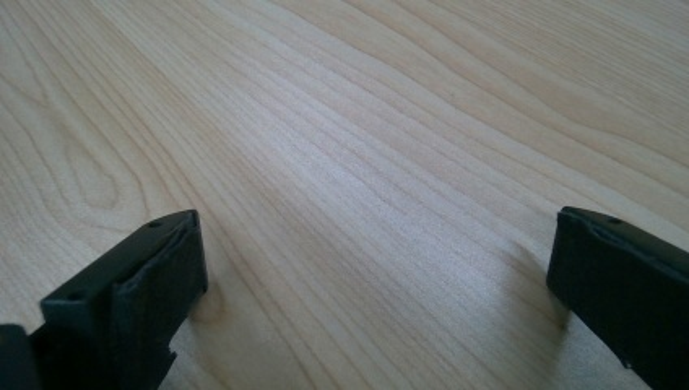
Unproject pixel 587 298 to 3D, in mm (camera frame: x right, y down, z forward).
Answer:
(50, 21, 72)

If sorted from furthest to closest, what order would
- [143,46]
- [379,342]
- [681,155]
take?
[143,46] > [681,155] > [379,342]

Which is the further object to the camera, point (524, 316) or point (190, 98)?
point (190, 98)

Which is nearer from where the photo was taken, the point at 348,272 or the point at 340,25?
the point at 348,272

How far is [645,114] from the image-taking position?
0.397 feet

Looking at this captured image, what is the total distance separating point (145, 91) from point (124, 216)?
1.95 inches

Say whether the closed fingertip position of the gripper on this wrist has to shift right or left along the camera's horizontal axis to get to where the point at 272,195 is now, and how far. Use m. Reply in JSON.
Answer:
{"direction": "left", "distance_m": 0.031}

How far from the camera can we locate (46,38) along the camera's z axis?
0.14m

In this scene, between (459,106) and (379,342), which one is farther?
(459,106)

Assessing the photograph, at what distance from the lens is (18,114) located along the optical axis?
0.12 metres

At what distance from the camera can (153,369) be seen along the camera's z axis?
6.2 centimetres

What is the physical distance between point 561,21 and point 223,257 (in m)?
0.16

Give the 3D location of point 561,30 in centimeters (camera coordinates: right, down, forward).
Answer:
(8.7, -6.6, 14.1)

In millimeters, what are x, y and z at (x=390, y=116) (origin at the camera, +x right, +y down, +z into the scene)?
(16, -27, 121)

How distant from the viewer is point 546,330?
8.9cm

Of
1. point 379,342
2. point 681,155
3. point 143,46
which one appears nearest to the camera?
point 379,342

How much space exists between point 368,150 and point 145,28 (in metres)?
0.11

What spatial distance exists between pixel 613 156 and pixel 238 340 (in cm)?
12.6

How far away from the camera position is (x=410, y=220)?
103 millimetres

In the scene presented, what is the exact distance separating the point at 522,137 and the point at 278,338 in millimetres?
98

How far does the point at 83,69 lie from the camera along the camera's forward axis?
0.433 feet

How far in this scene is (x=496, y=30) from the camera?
5.55 inches

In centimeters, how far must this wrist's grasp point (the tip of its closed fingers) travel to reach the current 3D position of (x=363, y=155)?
1.9

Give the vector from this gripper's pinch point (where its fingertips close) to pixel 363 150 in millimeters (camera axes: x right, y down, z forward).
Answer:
(-3, -21, 2)

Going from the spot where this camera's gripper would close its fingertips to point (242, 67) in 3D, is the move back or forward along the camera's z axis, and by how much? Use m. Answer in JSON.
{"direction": "forward", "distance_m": 0.019}

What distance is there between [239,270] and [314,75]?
0.245 ft

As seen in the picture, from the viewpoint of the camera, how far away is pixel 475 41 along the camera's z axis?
0.452 ft
